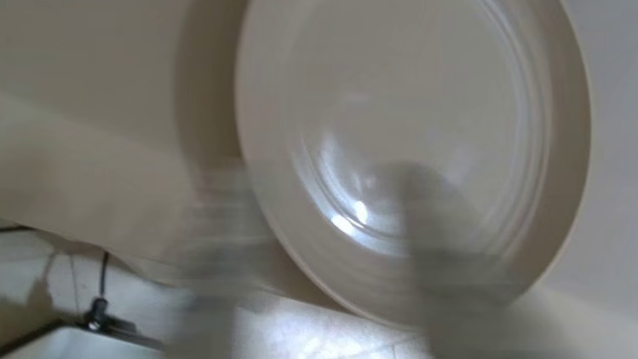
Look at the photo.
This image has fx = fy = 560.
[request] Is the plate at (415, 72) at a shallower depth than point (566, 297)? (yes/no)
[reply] Yes
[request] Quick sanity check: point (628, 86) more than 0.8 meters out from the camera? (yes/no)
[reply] No
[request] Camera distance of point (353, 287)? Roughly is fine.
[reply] 0.24 meters
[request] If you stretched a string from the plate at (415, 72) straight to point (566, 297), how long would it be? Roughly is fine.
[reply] 0.16 meters
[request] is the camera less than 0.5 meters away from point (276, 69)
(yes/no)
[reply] Yes
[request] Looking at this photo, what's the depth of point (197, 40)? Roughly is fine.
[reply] 0.23 meters
